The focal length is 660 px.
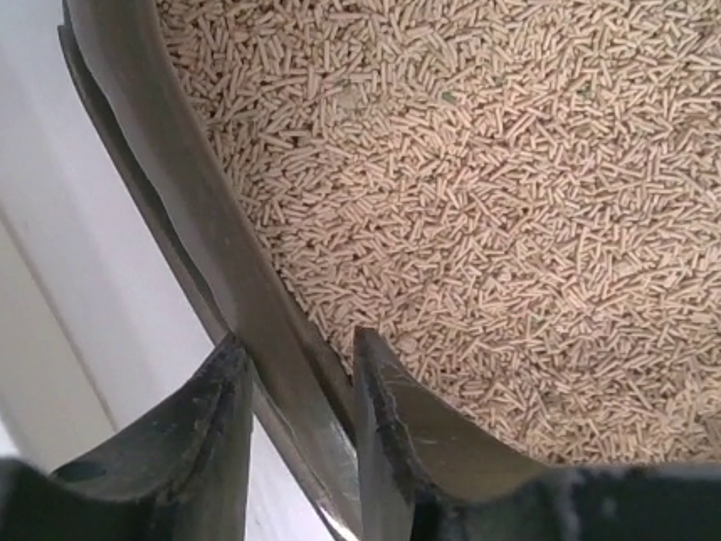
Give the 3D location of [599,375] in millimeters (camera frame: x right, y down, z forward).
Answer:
(78, 35, 222)

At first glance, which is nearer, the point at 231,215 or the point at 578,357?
the point at 231,215

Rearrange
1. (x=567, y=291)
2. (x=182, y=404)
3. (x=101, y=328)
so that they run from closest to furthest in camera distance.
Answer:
(x=182, y=404) → (x=567, y=291) → (x=101, y=328)

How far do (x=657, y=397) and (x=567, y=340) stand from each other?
0.040 metres

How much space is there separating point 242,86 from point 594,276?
0.123 meters

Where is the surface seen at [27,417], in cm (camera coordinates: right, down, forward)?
(-13.0, 5.7, 24.6)

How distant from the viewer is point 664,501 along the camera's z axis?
3.4 centimetres

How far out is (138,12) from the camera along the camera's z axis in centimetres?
14.1

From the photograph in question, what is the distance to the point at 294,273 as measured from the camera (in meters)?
0.194

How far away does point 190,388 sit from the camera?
0.343 feet

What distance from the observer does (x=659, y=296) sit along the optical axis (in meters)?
0.215

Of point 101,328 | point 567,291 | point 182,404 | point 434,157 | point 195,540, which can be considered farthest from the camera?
point 101,328

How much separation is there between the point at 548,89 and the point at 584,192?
0.109 feet

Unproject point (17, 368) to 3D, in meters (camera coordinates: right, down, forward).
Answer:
(-0.131, 0.037, 0.239)

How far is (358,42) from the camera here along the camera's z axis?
175 mm

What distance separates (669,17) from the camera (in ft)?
0.617

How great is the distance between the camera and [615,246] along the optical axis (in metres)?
0.209

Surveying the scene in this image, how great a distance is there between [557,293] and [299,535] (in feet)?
0.454

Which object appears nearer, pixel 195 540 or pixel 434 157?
pixel 195 540

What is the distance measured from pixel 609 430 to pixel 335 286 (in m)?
0.110

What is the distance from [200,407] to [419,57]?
0.122m

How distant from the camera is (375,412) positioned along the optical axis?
3.85 inches

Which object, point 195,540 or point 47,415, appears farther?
point 47,415
